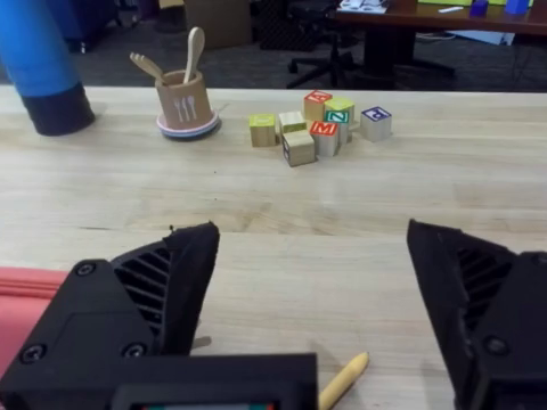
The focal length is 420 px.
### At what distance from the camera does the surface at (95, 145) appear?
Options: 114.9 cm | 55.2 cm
55.2 cm

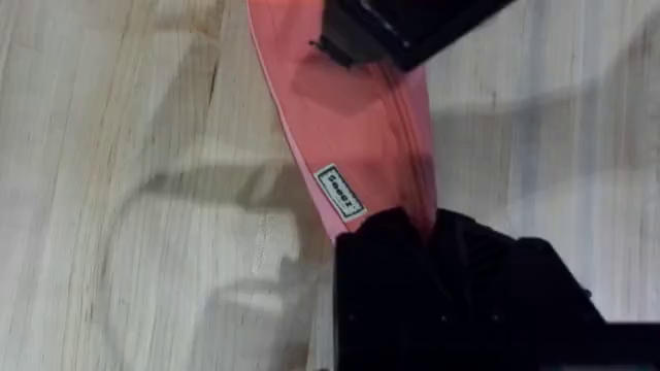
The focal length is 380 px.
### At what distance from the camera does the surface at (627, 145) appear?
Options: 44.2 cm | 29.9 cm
29.9 cm

